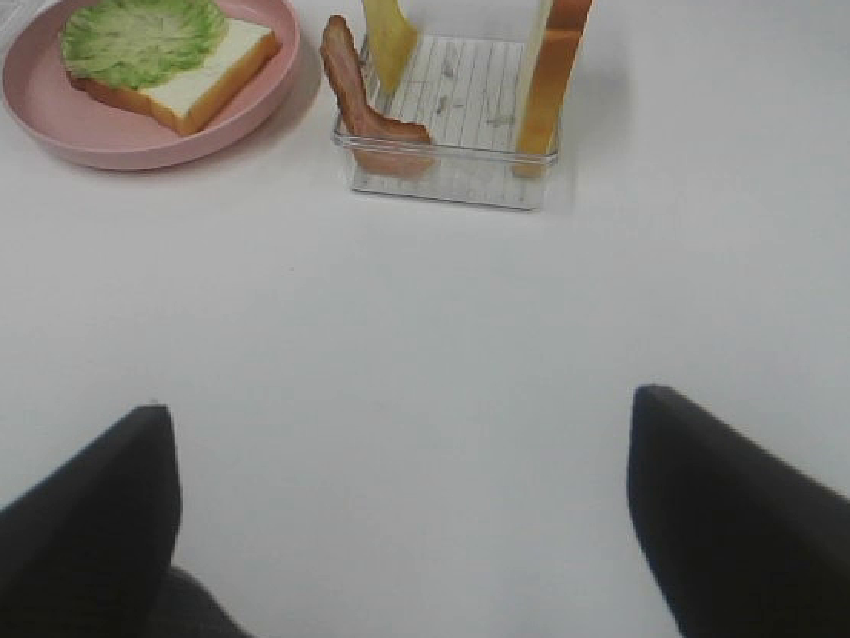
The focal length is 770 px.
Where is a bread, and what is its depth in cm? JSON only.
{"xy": [547, 57], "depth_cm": 41.8}
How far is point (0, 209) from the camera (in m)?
0.482
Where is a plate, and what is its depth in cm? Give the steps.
Location: (79, 129)
Endpoints: (2, 68), (295, 68)
Apparent span = 295 − 2 = 293 px
True span ≈ 20.0 cm
Depth = focal length × true span ÷ apparent span = 770 × 20.0 ÷ 293 = 52.6 cm
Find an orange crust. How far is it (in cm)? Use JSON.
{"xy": [126, 99], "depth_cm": 52.2}
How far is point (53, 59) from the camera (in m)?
0.558
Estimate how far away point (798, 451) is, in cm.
36.6
